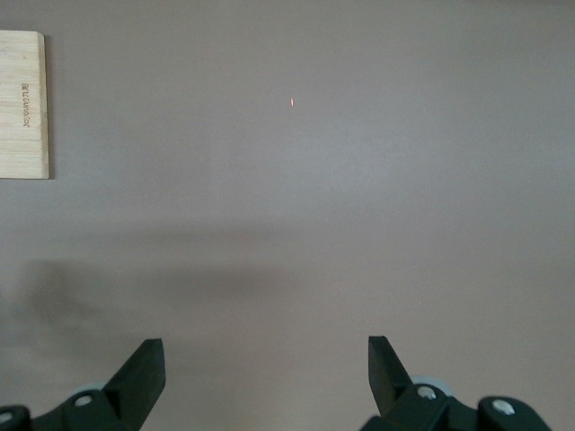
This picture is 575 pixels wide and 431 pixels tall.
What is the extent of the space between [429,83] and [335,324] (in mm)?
437

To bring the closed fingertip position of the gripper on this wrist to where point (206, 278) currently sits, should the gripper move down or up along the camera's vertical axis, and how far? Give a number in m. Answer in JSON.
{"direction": "down", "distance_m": 0.048}

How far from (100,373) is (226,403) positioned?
0.23m

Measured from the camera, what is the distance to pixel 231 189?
58.7 cm

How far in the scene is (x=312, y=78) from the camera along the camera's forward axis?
1.869 ft

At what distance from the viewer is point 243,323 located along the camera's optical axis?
60.9 centimetres

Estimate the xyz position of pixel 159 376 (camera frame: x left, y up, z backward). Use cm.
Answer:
(5.5, -6.8, -14.7)

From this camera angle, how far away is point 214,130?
578 millimetres

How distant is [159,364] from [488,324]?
0.63 meters

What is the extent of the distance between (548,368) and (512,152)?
1.283ft

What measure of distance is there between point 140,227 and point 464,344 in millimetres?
602

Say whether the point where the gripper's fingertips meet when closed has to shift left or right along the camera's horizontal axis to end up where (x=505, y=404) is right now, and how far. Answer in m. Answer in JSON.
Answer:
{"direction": "right", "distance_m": 0.070}

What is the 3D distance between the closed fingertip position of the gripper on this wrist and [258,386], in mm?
519

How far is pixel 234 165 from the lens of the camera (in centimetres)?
58.3

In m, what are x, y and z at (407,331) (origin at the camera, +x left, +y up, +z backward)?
(-0.207, -0.202, -0.609)

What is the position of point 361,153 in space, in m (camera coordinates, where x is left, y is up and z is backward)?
(-0.120, 0.107, -0.581)

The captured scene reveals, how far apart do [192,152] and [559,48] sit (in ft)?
2.05

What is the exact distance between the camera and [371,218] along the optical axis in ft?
1.94

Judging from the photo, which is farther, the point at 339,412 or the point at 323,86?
the point at 339,412

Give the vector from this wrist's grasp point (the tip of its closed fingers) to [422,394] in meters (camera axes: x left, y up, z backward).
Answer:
(-0.051, 0.007, 0.061)

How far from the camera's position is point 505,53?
56.5 cm

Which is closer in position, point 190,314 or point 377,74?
point 377,74

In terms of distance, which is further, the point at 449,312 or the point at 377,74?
the point at 449,312

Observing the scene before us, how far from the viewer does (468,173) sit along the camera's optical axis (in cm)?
58.3

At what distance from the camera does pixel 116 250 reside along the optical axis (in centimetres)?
59.7
